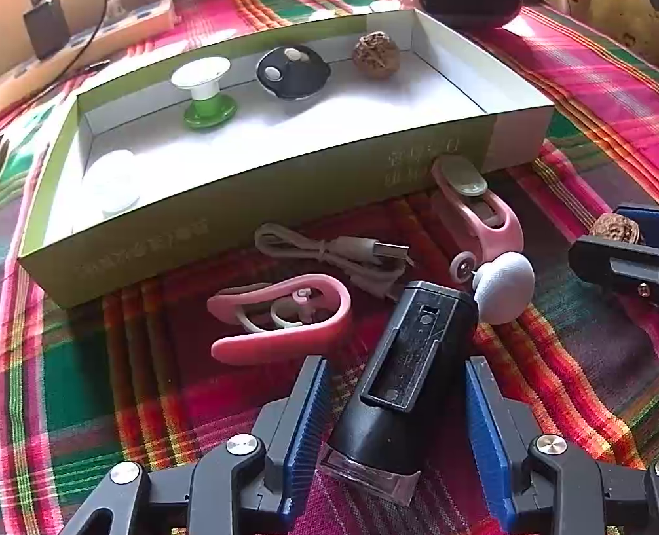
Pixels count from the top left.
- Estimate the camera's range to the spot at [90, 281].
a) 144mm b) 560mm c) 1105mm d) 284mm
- a
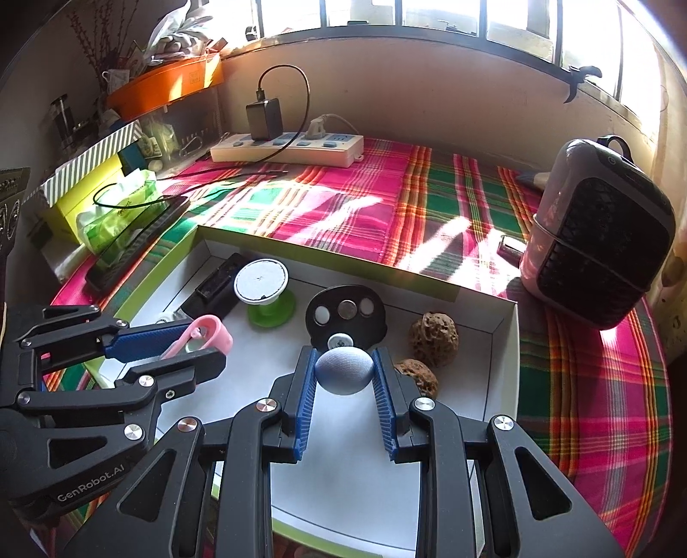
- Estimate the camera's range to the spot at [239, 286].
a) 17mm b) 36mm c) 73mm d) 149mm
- d
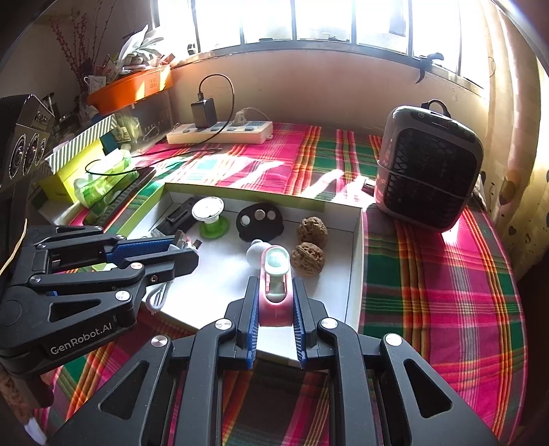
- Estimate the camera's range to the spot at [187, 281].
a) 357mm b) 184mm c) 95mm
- b
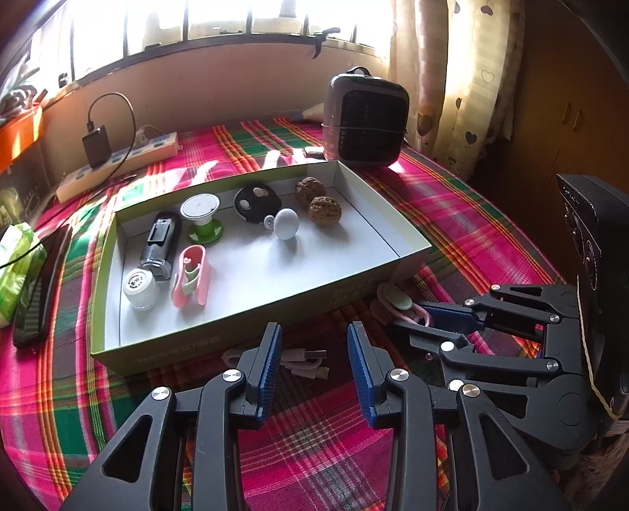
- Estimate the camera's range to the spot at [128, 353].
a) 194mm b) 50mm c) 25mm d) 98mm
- d
